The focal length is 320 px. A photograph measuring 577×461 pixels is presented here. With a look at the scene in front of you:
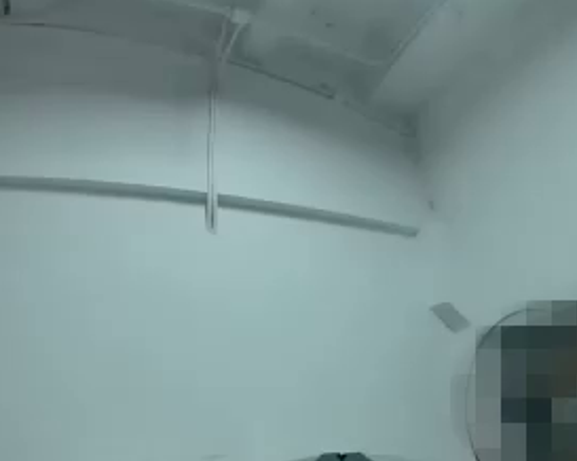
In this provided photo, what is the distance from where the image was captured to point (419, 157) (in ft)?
7.64

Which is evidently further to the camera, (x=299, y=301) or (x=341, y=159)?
(x=341, y=159)

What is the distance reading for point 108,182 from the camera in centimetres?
135.3

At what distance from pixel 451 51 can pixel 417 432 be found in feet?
8.23

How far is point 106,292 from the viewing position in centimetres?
117.6

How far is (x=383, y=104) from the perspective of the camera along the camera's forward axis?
8.023 ft

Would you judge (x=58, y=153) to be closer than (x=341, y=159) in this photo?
Yes

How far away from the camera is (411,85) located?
7.603ft

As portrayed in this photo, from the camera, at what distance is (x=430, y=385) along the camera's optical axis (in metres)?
1.47

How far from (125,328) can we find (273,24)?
179.1 cm

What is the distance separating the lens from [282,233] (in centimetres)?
161.7

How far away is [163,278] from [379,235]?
4.001 ft

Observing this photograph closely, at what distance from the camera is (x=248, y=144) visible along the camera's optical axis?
1756 mm

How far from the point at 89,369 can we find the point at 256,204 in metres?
1.03

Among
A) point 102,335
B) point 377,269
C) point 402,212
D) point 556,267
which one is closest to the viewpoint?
point 102,335

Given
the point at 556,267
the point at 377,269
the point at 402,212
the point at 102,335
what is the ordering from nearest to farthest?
the point at 102,335 < the point at 556,267 < the point at 377,269 < the point at 402,212

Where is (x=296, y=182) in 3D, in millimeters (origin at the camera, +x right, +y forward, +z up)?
(43, 1740, 256)

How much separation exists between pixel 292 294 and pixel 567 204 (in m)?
1.45

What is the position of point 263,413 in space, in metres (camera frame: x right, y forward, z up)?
(-0.118, 1.138, -0.719)

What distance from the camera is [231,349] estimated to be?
123.4 centimetres

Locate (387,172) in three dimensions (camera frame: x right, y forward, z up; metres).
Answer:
(0.655, 2.106, 0.405)

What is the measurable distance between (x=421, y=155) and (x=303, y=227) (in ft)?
4.08

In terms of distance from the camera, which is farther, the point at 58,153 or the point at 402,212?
the point at 402,212
